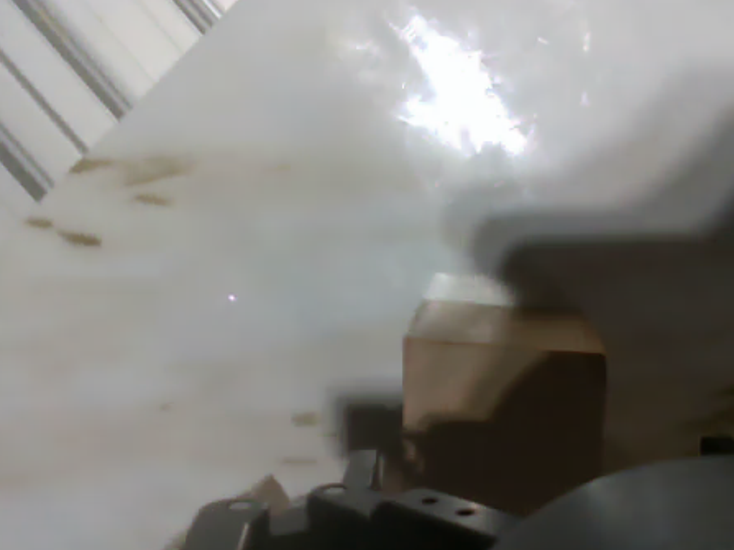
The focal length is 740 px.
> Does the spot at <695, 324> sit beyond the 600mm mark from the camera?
Nope.
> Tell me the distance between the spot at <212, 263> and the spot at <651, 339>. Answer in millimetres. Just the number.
162
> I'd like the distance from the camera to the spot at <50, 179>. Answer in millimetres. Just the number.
286
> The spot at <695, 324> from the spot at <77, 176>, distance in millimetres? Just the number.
231
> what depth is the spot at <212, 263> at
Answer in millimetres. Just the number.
281
